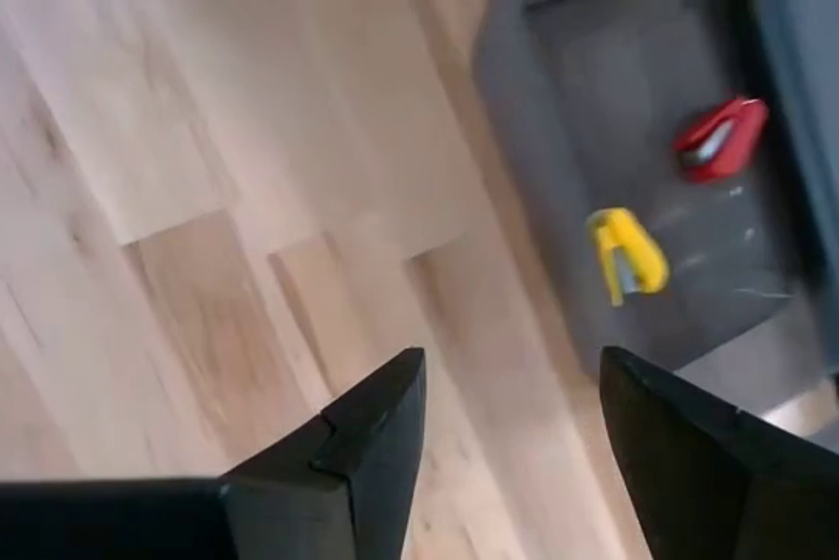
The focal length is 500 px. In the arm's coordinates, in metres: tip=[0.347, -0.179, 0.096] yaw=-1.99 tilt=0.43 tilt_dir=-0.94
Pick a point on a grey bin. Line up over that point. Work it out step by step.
Grey bin: pixel (650, 185)
Spot straight below the gripper: (443, 326)
Offset right in the picture: about 0.095 m
Offset up in the picture: about 0.062 m
Picture right, in the arm's axes = (cos(yaw), sin(yaw)) = (cos(-1.99), sin(-1.99)) = (-0.407, -0.913)
Picture up, in the arm's axes = (-sin(yaw), cos(yaw)) = (0.913, -0.407)
Move = offset right * picture right + offset up * picture up = 0.095 * (-0.407, -0.913) + 0.062 * (0.913, -0.407) = (0.018, -0.112) m
New position = tip + move = (0.347, -0.179) + (0.018, -0.112) = (0.365, -0.291) m
Distance to move = sqrt(0.018^2 + (-0.112)^2) = 0.113 m
Lined up to begin with (within 0.02 m)? 0.113 >= 0.02, so no
